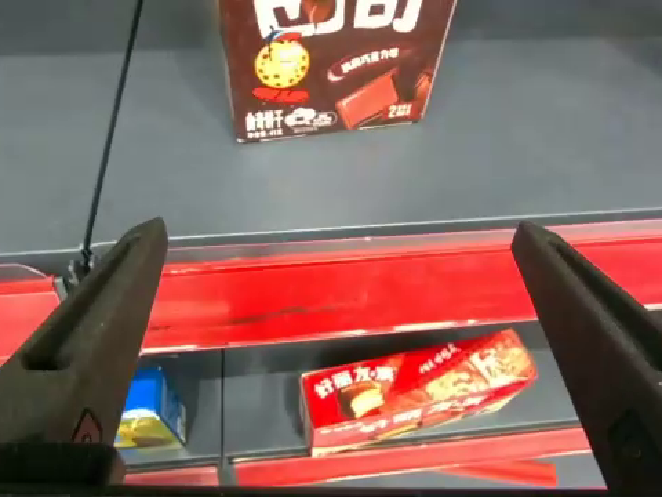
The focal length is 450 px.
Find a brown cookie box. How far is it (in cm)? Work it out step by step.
Pixel: (334, 62)
Opposite edges: (226, 71), (435, 71)
Size in pixels = 435 - 226 = 209 px
Physical size ≈ 9.2 cm
Depth = focal length × physical size / size in pixels = 450 × 9.2 / 209 = 19.8 cm
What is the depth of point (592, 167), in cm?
21.1
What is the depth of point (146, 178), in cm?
19.7
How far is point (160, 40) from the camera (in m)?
0.256
